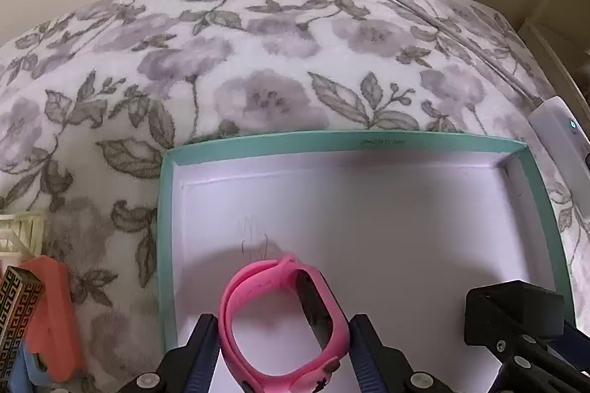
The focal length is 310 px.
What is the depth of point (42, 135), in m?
0.175
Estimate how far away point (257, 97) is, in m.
0.188
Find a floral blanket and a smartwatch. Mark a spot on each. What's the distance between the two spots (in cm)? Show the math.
Floral blanket: pixel (64, 122), depth ≈ 17.8 cm
Smartwatch: pixel (261, 277), depth ≈ 13.3 cm
Offset across the image ≈ 18.5 cm
Depth offset = 17.8 - 13.3 = 4.5 cm
Straight-line distance = √(offset across the image² + depth offset²) = √(18.5² + 4.5²) = 19.0 cm
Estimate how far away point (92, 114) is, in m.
0.180
